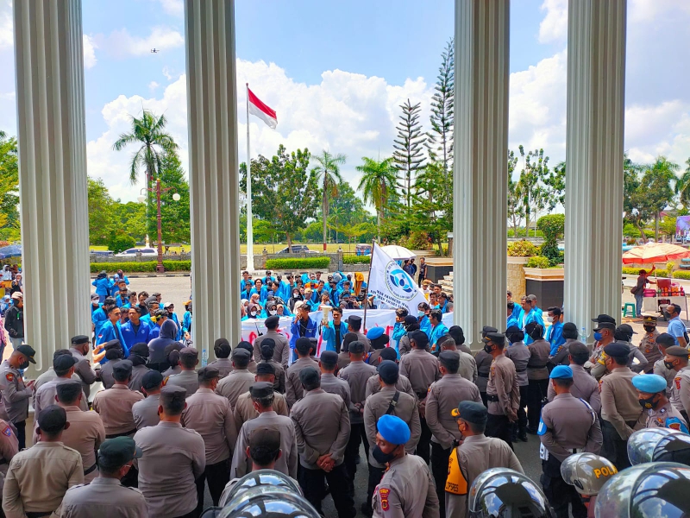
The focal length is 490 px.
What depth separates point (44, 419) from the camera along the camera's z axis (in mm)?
2779

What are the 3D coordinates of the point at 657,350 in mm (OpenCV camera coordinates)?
(3577, 1041, 5574)

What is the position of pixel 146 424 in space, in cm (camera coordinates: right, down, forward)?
(-148, 123, 364)

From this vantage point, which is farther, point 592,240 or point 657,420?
point 592,240

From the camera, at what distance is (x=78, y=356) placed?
4.90 m

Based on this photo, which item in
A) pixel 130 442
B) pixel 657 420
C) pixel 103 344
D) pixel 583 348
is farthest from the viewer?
pixel 103 344

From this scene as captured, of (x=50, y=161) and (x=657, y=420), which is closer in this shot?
(x=657, y=420)

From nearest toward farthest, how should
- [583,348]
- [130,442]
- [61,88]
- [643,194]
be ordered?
[130,442] → [583,348] → [61,88] → [643,194]

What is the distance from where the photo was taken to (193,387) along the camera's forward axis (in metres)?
4.25

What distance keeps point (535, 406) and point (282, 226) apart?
1336 inches

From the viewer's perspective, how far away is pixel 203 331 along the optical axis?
18.7 ft

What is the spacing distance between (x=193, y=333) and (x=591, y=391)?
423cm

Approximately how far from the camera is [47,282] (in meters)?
5.20

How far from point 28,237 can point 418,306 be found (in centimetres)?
508

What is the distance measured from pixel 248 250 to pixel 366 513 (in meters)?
21.0

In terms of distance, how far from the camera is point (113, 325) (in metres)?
6.62

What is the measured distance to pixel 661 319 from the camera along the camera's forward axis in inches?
530

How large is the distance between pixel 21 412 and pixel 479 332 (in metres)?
5.28

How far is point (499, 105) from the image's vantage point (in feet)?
21.5

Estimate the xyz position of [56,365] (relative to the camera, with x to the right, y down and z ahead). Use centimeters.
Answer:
(-233, 86, 393)

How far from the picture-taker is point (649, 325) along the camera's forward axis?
5.60 metres

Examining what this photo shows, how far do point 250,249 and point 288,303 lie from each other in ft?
39.4

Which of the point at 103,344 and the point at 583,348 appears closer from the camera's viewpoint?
the point at 583,348
